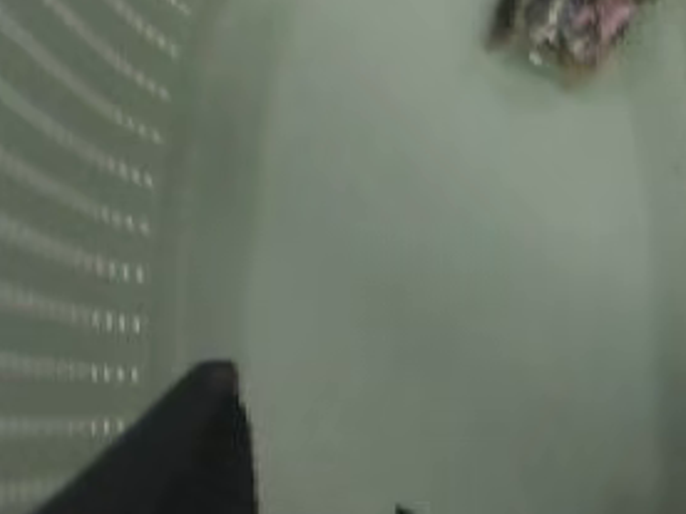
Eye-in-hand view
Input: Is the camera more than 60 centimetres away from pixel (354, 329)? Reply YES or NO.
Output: NO
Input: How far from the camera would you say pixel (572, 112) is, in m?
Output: 0.281 metres
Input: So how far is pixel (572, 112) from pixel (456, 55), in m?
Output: 0.031 metres
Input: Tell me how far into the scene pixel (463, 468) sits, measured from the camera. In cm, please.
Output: 26.9 centimetres
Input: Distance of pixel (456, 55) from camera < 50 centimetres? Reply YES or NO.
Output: YES
